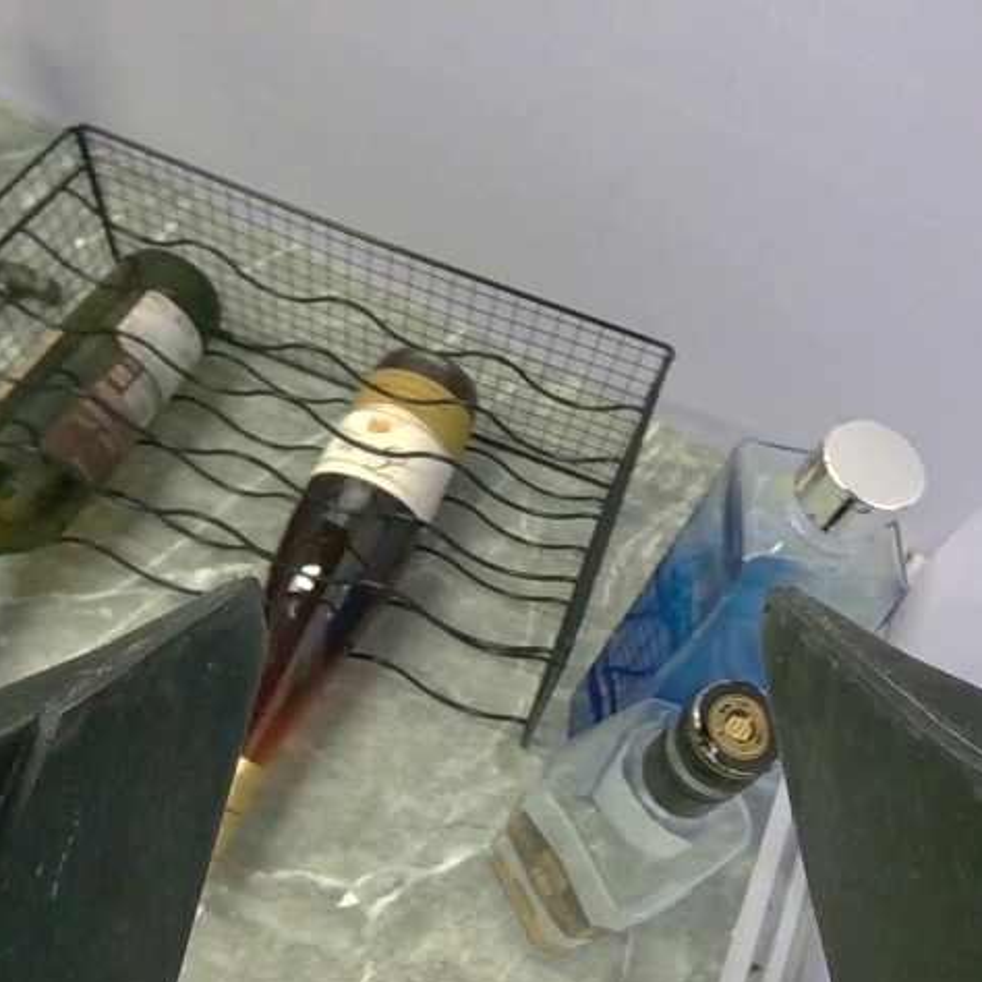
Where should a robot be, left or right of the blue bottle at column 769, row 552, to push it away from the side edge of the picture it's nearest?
Right
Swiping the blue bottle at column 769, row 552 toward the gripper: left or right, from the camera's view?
Left
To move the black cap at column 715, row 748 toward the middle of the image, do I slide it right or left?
Left
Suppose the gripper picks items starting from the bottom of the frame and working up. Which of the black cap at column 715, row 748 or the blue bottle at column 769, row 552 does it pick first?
The black cap
